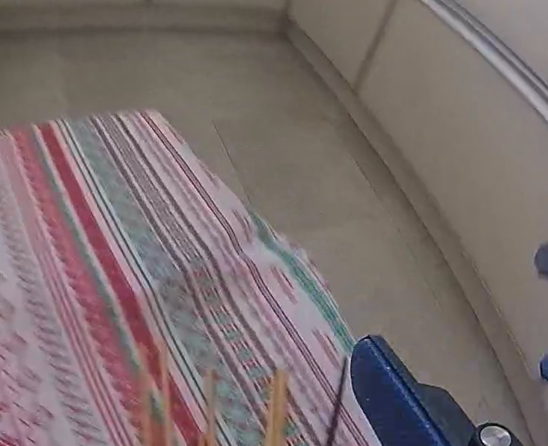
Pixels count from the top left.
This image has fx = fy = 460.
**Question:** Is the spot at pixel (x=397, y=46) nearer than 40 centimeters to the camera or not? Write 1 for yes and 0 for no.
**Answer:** 0

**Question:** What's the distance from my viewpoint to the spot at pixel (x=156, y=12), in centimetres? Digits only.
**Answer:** 109.1

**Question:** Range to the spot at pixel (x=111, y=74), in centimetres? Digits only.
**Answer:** 97.4

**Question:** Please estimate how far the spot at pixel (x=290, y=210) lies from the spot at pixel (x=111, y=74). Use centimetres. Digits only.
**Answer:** 51.8

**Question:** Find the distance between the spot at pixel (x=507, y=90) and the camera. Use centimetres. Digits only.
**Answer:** 69.1

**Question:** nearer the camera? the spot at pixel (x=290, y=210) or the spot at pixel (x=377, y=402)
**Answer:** spot at pixel (x=377, y=402)

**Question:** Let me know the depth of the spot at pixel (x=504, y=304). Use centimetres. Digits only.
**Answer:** 75.5

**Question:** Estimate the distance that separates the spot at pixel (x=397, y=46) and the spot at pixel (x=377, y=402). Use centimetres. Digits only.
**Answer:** 93.0

